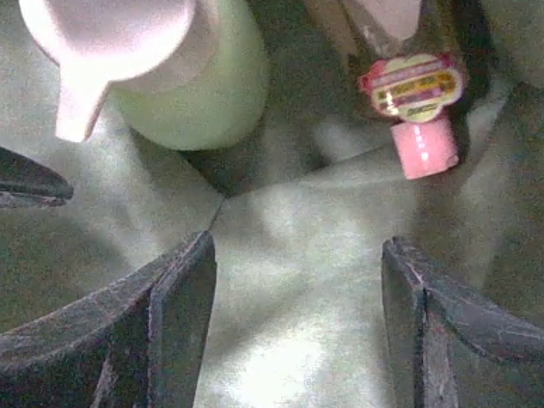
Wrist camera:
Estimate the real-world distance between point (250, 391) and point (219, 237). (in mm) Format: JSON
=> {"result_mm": 121}
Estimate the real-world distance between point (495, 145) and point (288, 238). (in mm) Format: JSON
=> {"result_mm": 116}
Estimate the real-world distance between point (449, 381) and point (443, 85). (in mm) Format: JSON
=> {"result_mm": 211}
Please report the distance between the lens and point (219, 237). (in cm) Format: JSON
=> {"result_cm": 29.5}
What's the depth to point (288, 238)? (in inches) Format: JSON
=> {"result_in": 11.6}
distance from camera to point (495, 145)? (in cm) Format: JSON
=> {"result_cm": 26.6}
